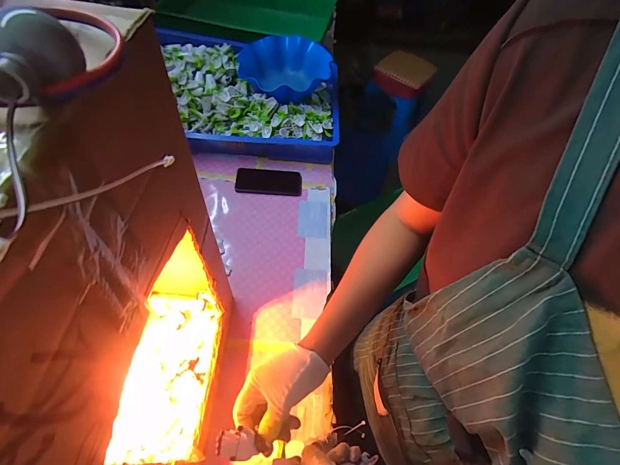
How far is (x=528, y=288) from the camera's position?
199 millimetres

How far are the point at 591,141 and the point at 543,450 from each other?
18.8cm

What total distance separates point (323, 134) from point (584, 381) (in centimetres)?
71.9

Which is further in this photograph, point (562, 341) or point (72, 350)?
point (562, 341)

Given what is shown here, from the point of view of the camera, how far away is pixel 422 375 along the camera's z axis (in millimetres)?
345

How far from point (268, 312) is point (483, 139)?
49.5 centimetres

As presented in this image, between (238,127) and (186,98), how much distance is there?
13.5 centimetres

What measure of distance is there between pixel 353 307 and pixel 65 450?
0.29 m

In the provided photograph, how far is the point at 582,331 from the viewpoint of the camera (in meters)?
0.18

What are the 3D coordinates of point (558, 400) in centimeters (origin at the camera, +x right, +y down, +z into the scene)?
(15.2, 10.3, 19.2)

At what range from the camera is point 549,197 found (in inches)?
7.14

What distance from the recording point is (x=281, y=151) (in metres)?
0.81

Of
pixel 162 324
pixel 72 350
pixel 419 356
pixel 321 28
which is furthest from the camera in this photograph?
pixel 321 28

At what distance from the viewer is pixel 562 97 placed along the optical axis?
180 mm

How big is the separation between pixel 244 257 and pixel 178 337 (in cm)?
20.4

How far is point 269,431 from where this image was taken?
0.34 metres

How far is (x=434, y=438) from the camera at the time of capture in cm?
33.3

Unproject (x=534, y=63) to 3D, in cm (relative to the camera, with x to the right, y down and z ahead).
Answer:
(13.3, -10.0, 18.5)

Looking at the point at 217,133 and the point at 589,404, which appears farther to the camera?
the point at 217,133

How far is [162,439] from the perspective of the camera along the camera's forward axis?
0.48 m

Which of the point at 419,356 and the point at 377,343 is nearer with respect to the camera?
the point at 419,356

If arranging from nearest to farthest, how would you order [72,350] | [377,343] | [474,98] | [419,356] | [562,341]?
[72,350] → [562,341] → [474,98] → [419,356] → [377,343]

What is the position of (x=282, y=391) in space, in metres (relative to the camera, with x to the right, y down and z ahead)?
(-0.030, 0.177, 0.347)
